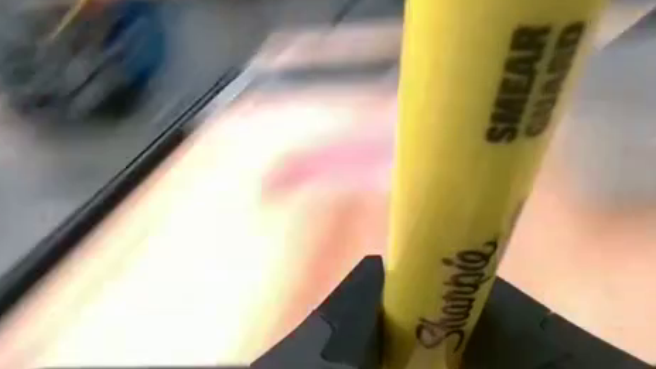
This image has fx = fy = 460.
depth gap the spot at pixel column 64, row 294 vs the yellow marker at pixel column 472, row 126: 35.7 cm
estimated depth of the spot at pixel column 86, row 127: 280.6 cm
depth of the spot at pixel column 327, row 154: 44.9 cm
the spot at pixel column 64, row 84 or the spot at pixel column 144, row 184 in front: the spot at pixel column 144, row 184
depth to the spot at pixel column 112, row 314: 37.1 cm
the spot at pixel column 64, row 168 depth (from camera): 255.0 cm
